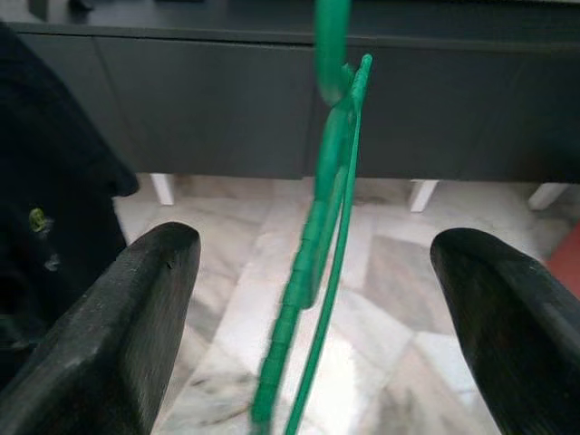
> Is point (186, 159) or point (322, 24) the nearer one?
point (322, 24)
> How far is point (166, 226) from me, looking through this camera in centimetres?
approximately 9.4 cm
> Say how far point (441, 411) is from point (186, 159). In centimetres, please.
approximately 79.1 cm
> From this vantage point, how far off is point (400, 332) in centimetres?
approximately 88.2 cm
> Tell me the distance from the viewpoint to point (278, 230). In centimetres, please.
approximately 104.9 cm
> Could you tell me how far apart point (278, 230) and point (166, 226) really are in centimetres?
approximately 95.6 cm
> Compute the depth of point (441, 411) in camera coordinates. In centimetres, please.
approximately 78.1 cm
